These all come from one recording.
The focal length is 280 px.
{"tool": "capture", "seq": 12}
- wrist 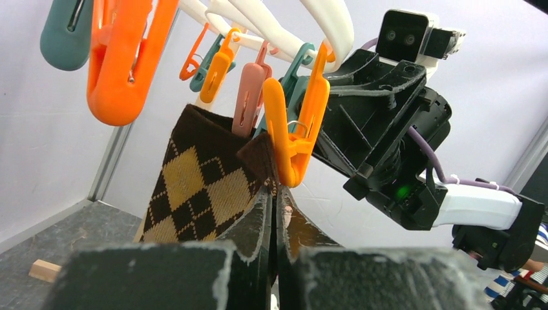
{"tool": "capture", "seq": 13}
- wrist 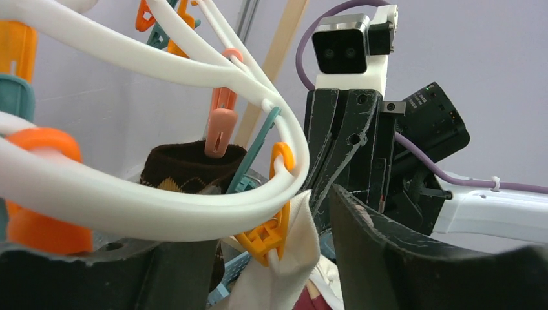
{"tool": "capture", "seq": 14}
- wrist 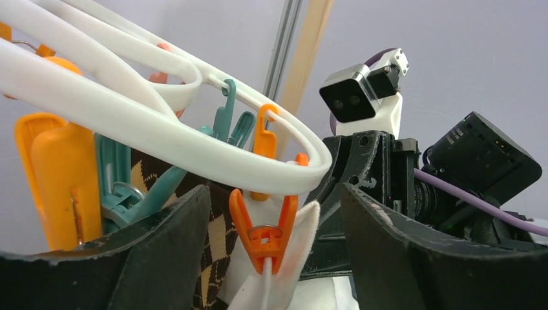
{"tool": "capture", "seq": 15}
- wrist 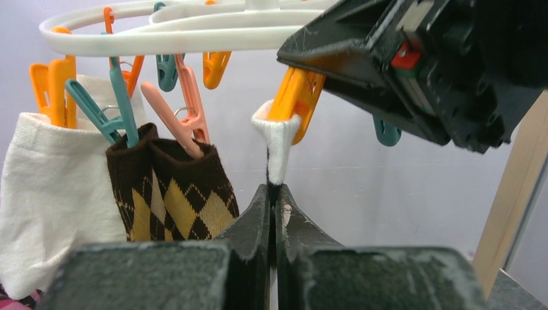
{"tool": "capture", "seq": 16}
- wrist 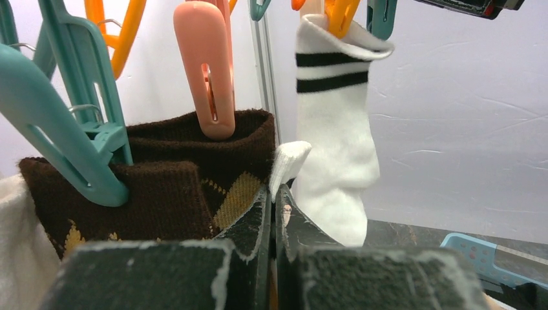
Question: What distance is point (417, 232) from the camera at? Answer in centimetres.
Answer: Roughly 60.7cm.

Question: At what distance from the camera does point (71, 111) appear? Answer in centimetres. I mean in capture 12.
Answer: Roughly 51.7cm.

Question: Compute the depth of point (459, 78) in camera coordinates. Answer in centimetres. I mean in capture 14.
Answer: Roughly 52.2cm.

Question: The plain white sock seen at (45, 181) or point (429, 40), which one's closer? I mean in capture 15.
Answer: Point (429, 40).

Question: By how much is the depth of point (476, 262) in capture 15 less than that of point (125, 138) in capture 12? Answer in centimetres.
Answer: 38.5cm.

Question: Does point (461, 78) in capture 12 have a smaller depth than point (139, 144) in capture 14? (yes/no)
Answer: No.

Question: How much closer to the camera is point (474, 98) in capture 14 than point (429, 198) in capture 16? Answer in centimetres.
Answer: 11.1cm.

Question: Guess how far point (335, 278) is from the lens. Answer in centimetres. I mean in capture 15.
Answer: Roughly 3.1cm.

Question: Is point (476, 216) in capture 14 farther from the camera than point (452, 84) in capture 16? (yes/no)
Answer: No.

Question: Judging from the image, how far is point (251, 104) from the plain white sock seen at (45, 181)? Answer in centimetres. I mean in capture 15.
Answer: Roughly 32.7cm.

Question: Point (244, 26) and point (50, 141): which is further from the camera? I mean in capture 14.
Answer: Point (244, 26).

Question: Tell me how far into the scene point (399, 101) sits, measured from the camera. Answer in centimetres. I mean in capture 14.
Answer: Roughly 23.1cm.

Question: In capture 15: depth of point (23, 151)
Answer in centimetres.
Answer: Roughly 17.0cm.

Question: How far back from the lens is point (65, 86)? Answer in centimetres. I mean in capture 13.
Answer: Roughly 40.5cm.

